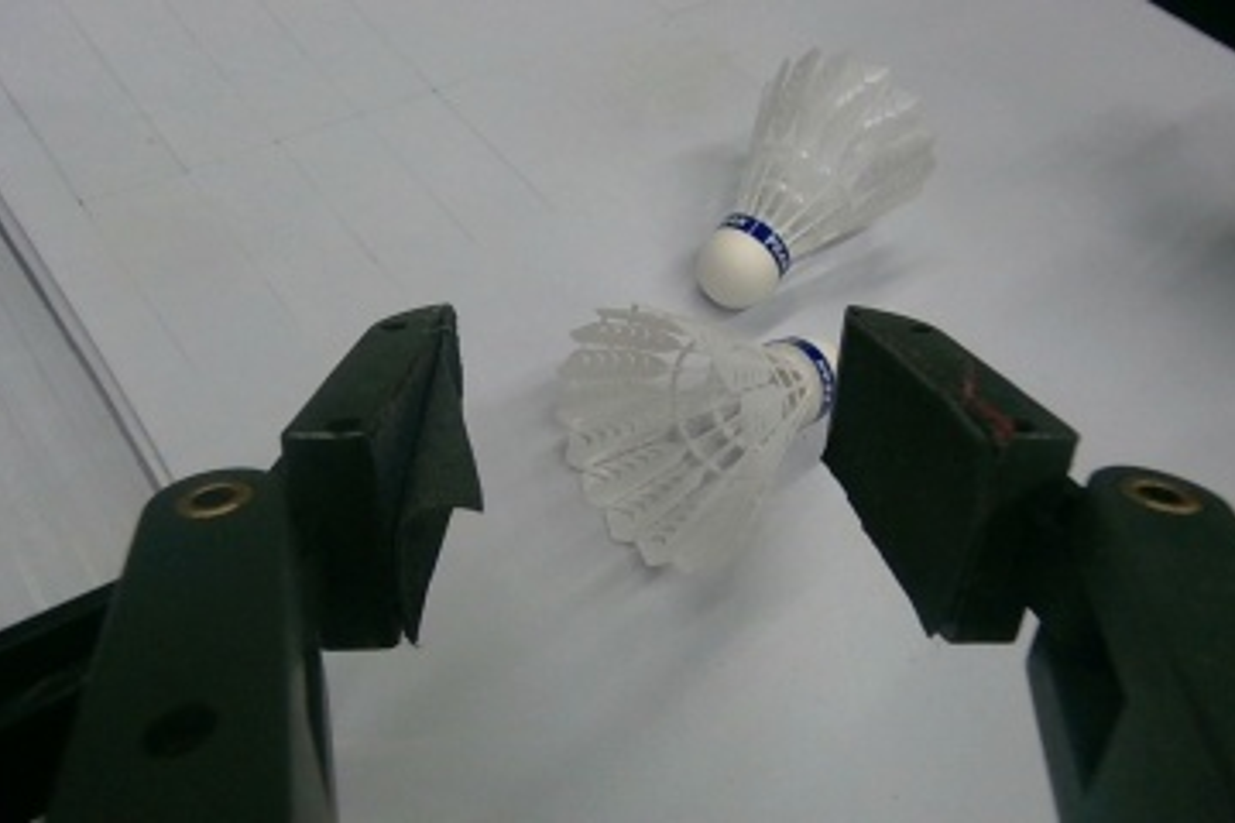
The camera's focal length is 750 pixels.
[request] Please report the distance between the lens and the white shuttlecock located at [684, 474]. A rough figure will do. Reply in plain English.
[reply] The camera is separated from the white shuttlecock located at [684, 474] by 202 mm.
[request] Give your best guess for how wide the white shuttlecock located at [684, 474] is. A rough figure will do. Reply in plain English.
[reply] The breadth of the white shuttlecock located at [684, 474] is about 57 mm.
